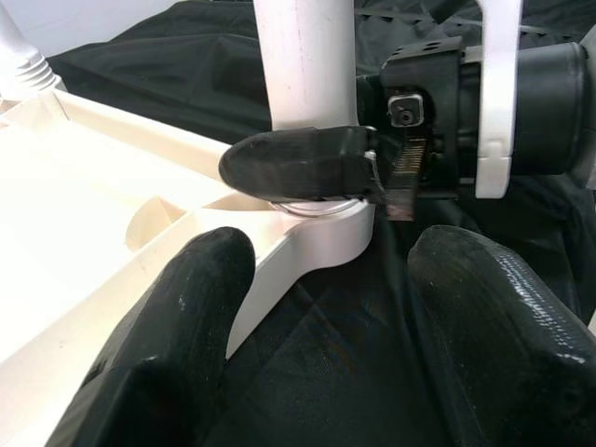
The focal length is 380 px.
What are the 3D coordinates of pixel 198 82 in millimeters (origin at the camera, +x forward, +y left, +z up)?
(343, 90, 127)

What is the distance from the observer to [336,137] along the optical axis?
0.127 m

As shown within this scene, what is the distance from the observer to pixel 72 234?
0.759ft

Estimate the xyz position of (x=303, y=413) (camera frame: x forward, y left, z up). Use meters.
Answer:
(0.148, -0.002, -0.075)

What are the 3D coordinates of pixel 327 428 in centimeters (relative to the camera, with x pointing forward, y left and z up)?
(14.3, -1.1, -7.8)

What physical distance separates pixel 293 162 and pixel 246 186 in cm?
3.0

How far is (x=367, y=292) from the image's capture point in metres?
0.183

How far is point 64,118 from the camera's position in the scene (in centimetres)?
31.1

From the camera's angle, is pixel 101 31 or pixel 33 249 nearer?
pixel 33 249

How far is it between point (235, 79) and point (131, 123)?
10.4 centimetres

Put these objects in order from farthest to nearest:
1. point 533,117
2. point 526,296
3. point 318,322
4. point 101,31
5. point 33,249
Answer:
point 101,31 → point 33,249 → point 318,322 → point 533,117 → point 526,296

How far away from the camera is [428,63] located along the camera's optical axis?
12.3cm

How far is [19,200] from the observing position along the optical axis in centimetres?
25.9

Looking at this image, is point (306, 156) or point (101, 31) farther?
point (101, 31)

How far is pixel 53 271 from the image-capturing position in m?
0.213

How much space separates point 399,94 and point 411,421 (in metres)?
0.119

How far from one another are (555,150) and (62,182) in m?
0.288

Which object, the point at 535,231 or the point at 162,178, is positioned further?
the point at 162,178

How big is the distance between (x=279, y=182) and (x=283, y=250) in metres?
0.036

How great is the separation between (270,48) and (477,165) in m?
0.085

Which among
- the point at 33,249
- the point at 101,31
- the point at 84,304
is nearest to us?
the point at 84,304

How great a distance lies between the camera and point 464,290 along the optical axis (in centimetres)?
7.4

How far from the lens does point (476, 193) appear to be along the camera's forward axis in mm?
133
